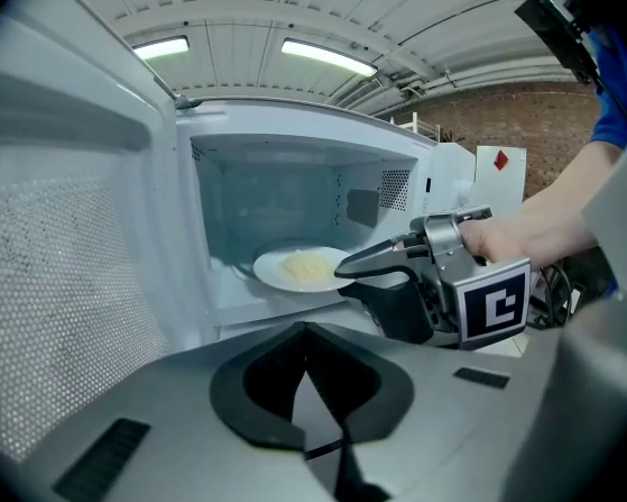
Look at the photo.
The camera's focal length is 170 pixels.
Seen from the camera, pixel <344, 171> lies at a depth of 38.3 cm.
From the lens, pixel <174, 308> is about 10.7 cm away.
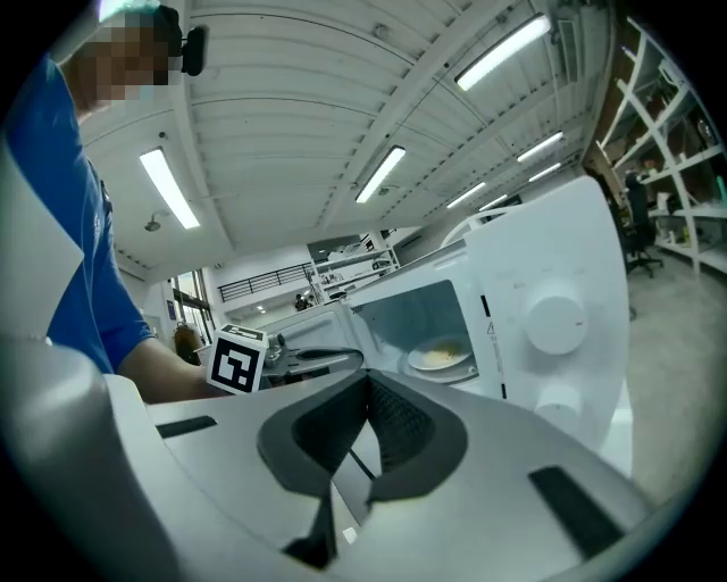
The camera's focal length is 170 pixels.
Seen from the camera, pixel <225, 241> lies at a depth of 245.2 cm.
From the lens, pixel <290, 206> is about 273.1 cm away.
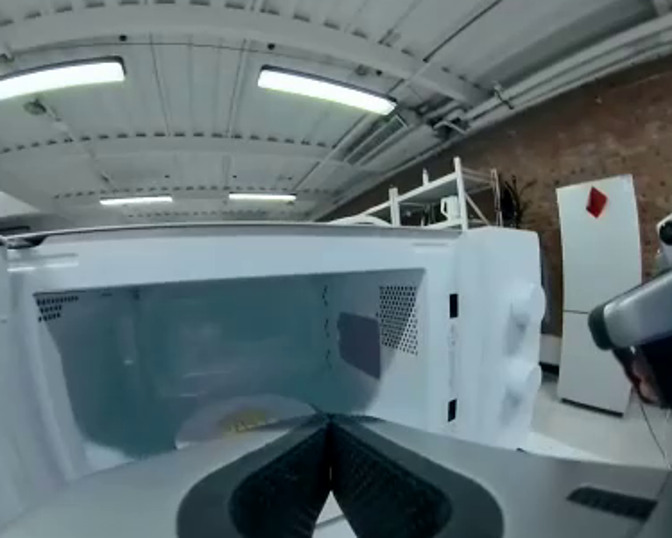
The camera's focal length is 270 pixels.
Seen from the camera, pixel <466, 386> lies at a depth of 22.8 cm.
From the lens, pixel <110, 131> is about 249.8 cm away.
